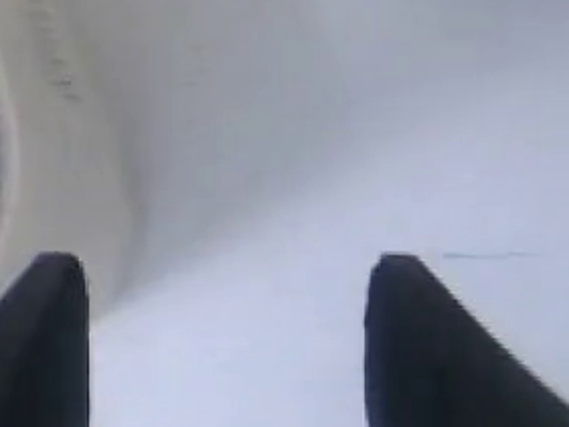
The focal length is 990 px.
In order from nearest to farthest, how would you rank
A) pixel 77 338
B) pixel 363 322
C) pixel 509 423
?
pixel 509 423 < pixel 77 338 < pixel 363 322

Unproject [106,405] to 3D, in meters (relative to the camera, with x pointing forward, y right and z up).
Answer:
(0.348, -0.061, -0.064)

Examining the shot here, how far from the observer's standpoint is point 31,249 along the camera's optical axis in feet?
0.736

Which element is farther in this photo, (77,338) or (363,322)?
(363,322)

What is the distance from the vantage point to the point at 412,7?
34.6 cm

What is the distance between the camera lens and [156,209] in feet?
1.153

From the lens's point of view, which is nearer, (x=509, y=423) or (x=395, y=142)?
(x=509, y=423)

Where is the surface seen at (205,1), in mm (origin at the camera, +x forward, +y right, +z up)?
(356, -28, 77)

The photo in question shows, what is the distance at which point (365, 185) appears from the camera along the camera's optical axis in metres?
0.343

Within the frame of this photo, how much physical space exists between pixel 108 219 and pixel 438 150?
0.112 meters

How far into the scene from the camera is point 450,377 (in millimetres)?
92

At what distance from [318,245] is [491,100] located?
0.076m

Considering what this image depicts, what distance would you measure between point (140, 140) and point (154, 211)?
0.085 feet

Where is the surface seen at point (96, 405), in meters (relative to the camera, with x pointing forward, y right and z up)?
(0.349, -0.064, -0.064)

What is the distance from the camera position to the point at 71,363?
0.108m

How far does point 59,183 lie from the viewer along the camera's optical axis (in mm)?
250

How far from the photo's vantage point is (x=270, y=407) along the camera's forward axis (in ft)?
1.120

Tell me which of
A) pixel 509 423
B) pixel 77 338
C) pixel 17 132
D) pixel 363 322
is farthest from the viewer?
pixel 363 322

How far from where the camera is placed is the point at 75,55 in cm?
35.8

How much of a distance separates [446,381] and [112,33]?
29.0cm

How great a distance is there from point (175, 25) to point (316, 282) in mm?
105

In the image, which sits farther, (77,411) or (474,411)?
(77,411)
